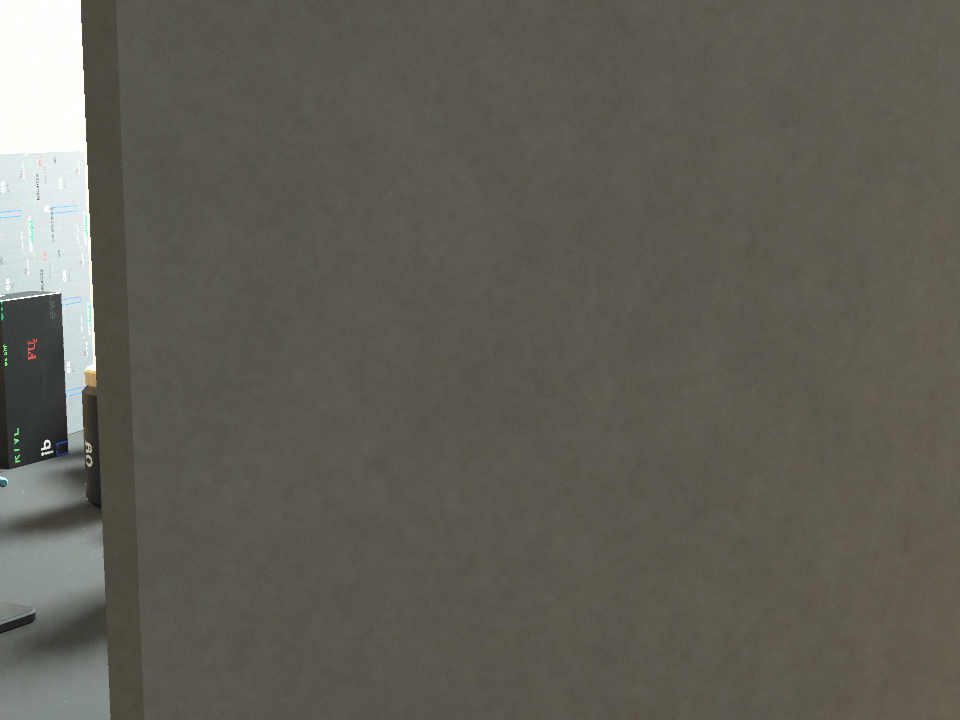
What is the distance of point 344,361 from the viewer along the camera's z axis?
719 mm

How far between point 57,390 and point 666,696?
0.91m

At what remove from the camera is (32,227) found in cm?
172.2

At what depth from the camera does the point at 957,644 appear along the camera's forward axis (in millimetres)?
1272

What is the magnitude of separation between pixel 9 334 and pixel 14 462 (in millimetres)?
123

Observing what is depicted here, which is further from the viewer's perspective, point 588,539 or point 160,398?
point 588,539

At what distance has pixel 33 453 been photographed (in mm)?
1646

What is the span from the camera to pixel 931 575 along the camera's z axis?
122.3 cm

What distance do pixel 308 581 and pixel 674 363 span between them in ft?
0.96

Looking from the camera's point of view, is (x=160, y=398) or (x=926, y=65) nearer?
(x=160, y=398)

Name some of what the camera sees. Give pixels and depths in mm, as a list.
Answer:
- box [32,379]: 1639 mm

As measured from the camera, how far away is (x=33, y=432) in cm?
164.5

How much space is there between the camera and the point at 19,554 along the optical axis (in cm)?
129.8

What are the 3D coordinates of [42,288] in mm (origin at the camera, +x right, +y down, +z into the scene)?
(-449, -73, 1742)

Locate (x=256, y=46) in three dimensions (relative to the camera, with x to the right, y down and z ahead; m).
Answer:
(-0.087, -0.123, 0.665)

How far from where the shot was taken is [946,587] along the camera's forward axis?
1.25 meters

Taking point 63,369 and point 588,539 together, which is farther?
point 63,369

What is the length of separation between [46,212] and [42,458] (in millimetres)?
262
